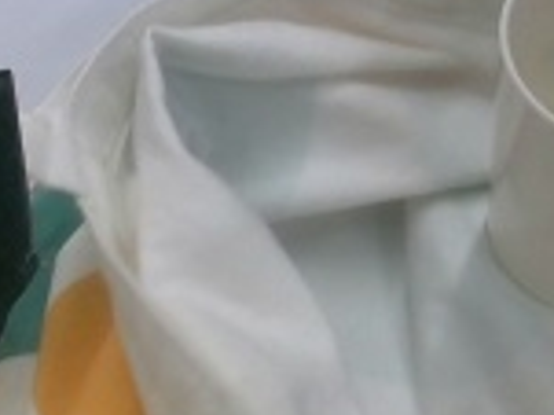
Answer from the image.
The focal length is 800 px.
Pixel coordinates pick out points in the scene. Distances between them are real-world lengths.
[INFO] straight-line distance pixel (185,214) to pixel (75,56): 17 cm
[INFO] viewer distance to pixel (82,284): 25 cm
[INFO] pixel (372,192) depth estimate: 27 cm
